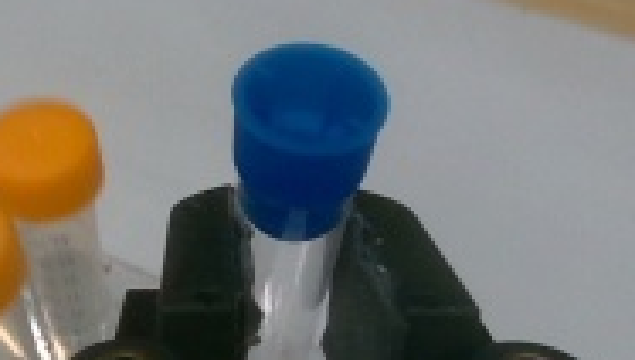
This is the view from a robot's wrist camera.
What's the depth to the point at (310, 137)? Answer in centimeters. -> 6.5 centimeters
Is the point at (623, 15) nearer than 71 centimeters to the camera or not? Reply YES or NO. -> YES
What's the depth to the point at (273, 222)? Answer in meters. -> 0.076 meters
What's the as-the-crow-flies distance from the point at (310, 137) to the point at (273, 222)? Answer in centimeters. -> 1.5 centimeters
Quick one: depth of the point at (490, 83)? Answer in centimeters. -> 34.9 centimeters
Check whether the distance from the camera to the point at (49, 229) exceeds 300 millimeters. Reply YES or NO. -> NO
